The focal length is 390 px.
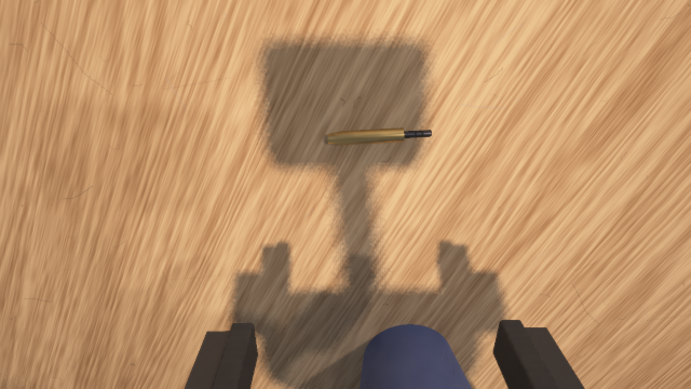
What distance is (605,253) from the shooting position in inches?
8.96

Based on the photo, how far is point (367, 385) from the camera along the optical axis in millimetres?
219

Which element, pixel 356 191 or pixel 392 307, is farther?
pixel 392 307

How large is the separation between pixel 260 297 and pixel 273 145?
0.097m

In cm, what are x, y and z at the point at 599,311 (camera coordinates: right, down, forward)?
(15.8, 7.3, 24.5)

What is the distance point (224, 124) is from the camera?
198 mm

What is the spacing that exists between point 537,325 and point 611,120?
0.431 feet

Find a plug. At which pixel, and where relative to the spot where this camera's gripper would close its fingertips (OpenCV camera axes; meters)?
(375, 136), offset (0.005, -0.071, 0.076)

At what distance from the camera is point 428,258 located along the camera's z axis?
0.752 feet

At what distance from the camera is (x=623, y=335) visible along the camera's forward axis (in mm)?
252

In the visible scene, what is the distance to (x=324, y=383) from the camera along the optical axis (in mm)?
269

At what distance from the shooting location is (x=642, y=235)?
0.223 meters

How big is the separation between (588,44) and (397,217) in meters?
0.123

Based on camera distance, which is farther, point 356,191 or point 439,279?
point 439,279

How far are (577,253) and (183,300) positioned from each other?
0.236 meters

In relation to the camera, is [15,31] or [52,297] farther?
[52,297]

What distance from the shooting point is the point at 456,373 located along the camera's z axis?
21.6 centimetres

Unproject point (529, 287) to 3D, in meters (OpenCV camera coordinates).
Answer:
(0.111, 0.056, 0.237)
